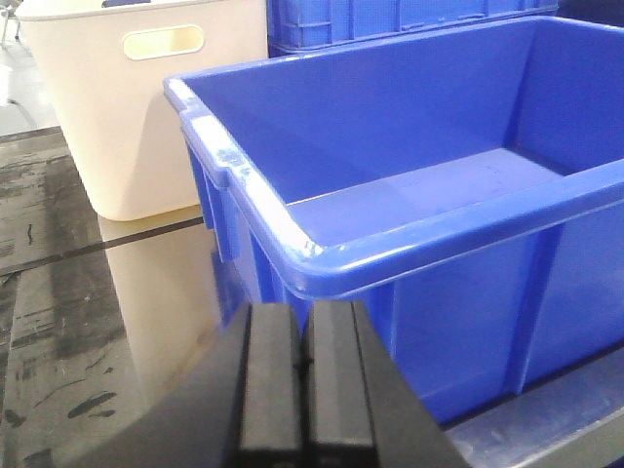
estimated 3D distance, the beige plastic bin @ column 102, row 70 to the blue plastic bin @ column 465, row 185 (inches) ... 16.5
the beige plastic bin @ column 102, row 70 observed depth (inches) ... 18.6
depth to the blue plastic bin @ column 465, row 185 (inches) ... 22.8
